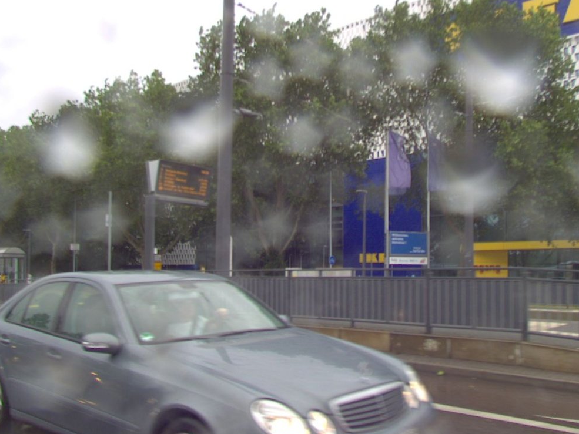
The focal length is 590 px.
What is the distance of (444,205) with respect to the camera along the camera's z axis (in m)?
41.8

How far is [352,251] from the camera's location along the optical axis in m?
70.9

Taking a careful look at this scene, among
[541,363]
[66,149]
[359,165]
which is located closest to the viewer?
[541,363]

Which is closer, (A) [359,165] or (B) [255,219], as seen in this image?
(A) [359,165]

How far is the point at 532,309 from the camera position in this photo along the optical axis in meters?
7.59

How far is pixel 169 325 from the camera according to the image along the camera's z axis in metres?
5.20

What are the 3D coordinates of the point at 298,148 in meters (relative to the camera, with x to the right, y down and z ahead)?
(0.57, -3.96, 35.60)

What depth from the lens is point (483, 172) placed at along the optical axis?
4247 cm

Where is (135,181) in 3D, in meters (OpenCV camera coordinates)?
(-14.31, -3.17, 55.39)

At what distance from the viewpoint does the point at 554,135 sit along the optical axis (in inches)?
1483

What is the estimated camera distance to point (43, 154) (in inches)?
1939

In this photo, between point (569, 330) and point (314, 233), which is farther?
point (314, 233)

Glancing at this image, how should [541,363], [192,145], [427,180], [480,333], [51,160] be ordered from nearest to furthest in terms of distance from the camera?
[541,363] → [480,333] → [427,180] → [192,145] → [51,160]

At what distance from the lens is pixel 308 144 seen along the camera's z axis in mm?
35999

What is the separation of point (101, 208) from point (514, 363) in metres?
54.5

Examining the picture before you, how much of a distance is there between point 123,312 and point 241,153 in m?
37.4

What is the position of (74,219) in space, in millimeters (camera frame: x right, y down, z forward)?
(-22921, 354, 63391)

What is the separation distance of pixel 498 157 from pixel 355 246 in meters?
38.3

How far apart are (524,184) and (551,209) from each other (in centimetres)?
295

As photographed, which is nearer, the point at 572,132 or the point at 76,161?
the point at 572,132

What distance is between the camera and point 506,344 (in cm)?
763

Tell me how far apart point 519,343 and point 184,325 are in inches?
185

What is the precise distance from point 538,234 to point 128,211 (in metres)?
37.1
